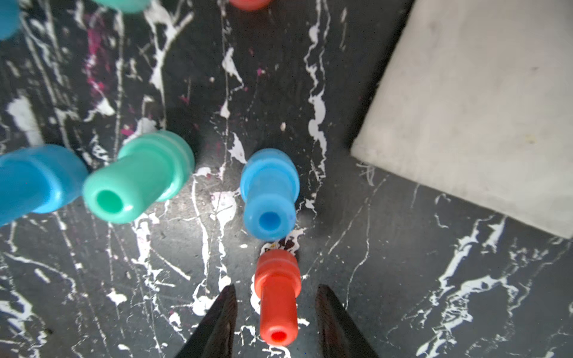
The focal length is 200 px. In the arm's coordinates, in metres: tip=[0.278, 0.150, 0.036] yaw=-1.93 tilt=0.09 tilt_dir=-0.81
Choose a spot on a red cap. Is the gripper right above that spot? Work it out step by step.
Red cap: pixel (277, 275)
Spot straight below the gripper: (279, 295)
Error right in the picture ≈ -0.001 m
Error up in the picture ≈ 0.001 m
Picture right, in the arm's axes = (cos(yaw), sin(yaw)) = (cos(-1.93), sin(-1.93)) = (-0.352, -0.936)
Picture up, in the arm's axes = (-sin(yaw), cos(yaw)) = (0.936, -0.352)
Move = error right · picture right + error up · picture up = -0.001 · (-0.352, -0.936) + 0.001 · (0.936, -0.352) = (0.001, 0.001) m
Target = tip + move = (0.278, 0.150) + (0.001, 0.001) = (0.279, 0.151) m
Distance to move = √(0.001² + 0.001²) = 0.001 m
Lined up (within 0.02 m)? 0.001 < 0.02, so yes
